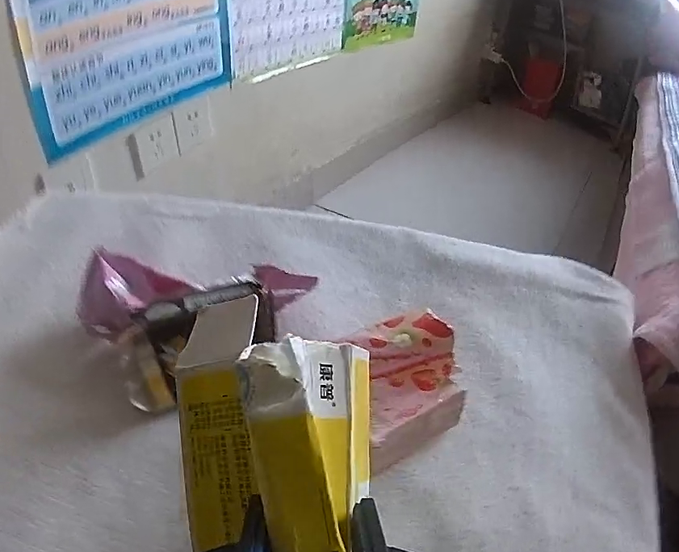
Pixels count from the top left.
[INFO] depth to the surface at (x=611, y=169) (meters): 1.73
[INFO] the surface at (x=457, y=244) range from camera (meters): 0.37
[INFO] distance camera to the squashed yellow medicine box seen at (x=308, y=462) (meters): 0.09
